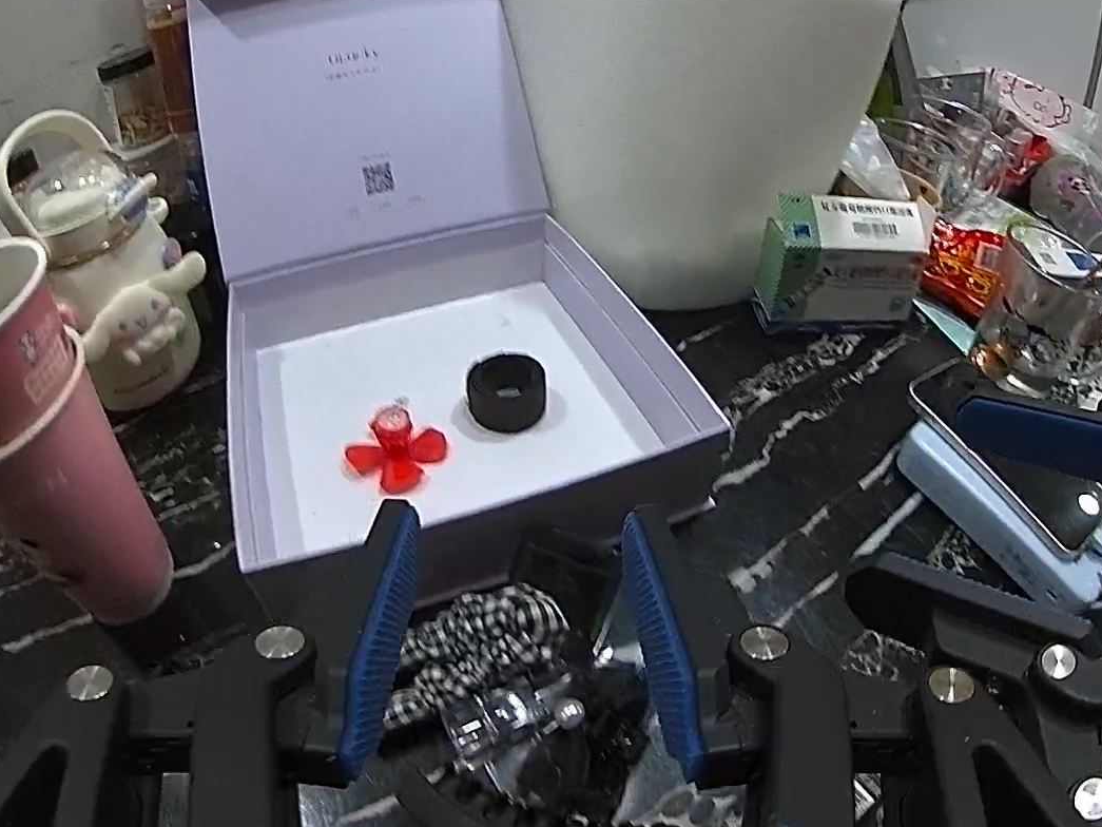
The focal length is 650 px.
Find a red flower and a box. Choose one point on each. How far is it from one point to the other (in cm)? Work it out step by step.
Red flower: at (398, 449), depth ≈ 33.2 cm
Box: at (843, 260), depth ≈ 38.4 cm
Gap across the image ≈ 29.9 cm
Depth gap = 38.4 − 33.2 = 5.2 cm
Distance = √(gap across the image² + depth gap²) = √(29.9² + 5.2²) = 30.3 cm
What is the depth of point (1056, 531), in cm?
23.6
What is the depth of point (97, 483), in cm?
22.1
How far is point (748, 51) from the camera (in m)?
0.34
